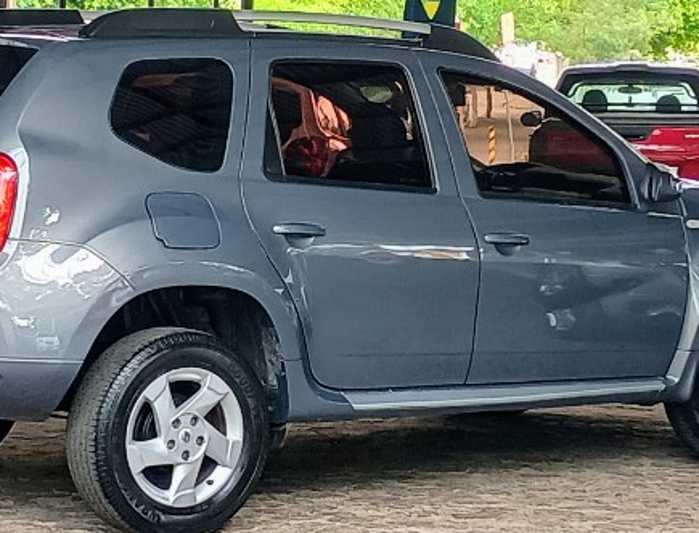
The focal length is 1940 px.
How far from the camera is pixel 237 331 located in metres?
7.15

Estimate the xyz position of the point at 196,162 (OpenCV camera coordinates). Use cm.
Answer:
(-54, -37, 685)

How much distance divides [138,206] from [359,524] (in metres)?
1.44

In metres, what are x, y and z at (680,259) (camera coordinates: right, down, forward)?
(1.35, -0.03, 7.92)

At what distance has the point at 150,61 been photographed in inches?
270

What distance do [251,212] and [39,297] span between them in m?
0.87

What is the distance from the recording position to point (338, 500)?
7527 millimetres

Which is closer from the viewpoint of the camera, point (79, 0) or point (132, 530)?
point (132, 530)

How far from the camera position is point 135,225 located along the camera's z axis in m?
6.61

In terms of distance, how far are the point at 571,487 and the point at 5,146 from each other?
2.77 m

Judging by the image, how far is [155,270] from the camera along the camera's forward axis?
6.60 m

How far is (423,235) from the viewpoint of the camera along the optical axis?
726 cm

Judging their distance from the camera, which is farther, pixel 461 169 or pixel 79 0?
pixel 79 0

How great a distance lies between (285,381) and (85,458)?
85cm

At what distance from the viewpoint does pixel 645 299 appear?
308 inches

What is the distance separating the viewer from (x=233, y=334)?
281 inches

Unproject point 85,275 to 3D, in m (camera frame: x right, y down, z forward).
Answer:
(-0.88, 0.03, 6.48)

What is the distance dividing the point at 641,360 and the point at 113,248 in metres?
2.41

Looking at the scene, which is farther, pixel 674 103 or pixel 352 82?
pixel 674 103

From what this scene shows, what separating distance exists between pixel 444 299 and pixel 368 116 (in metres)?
0.75

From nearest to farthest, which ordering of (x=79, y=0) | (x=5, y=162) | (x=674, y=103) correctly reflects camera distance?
(x=5, y=162) → (x=674, y=103) → (x=79, y=0)

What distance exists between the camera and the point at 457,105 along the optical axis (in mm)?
7597

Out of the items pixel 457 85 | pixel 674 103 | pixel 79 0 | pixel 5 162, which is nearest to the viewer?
pixel 5 162
